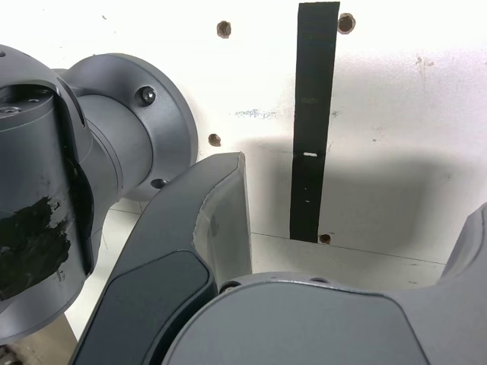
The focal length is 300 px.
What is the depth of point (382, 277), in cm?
21.2
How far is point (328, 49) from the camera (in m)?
0.154
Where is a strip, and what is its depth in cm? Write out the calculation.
Position in the image: (312, 122)
Opposite edges: (294, 119), (329, 122)
Size in the image = √((329 - 294)² + (122 - 119)²) = 35 px
Actual size ≈ 2.0 cm
Depth = focal length · actual size / size in the image = 300 · 2.0 / 35 = 17.1 cm
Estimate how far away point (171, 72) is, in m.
0.184
